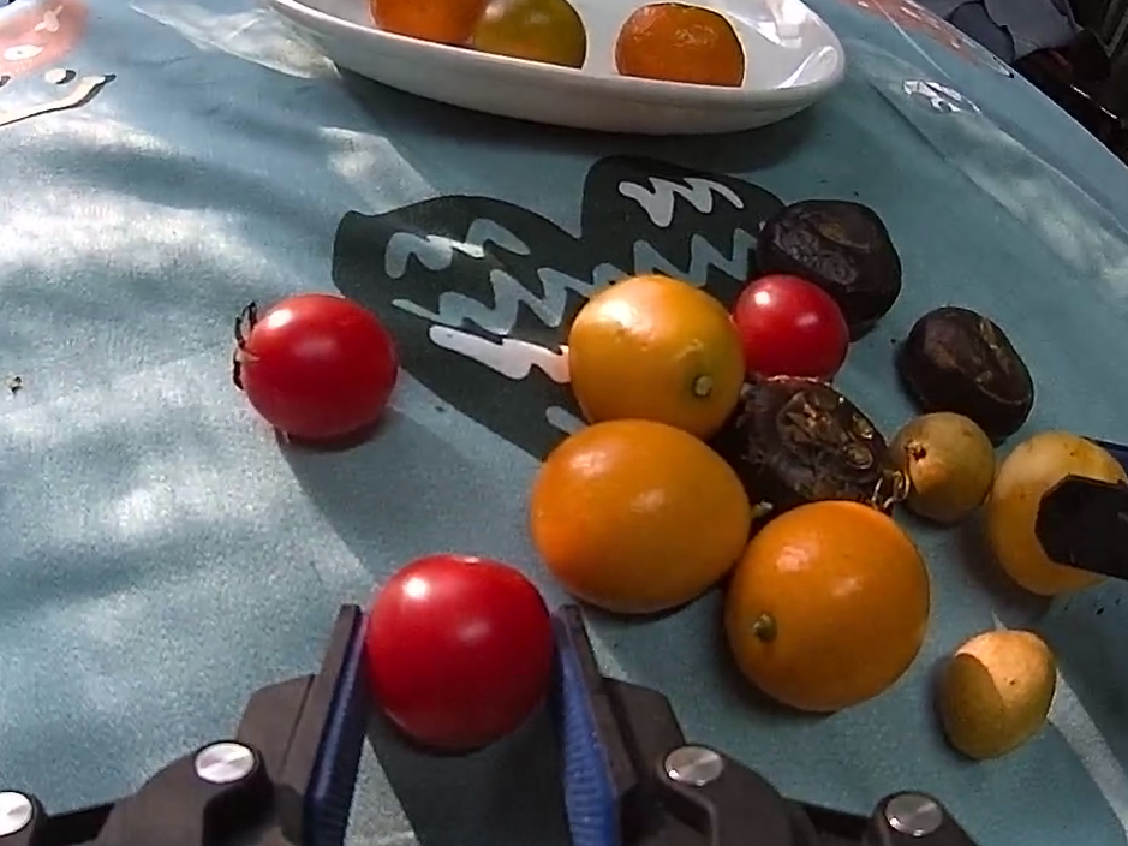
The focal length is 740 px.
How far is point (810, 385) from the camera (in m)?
0.149
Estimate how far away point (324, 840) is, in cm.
7.3
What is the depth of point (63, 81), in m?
0.242
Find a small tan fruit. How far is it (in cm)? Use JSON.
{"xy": [995, 691], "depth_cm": 10.6}
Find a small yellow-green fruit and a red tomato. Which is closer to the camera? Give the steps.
Small yellow-green fruit: at (946, 466), depth ≈ 13.9 cm
Red tomato: at (458, 665), depth ≈ 10.3 cm
Comparison: 10.3 < 13.9
Closer to the camera: red tomato
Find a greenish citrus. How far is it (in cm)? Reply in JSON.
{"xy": [530, 27], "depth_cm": 21.2}
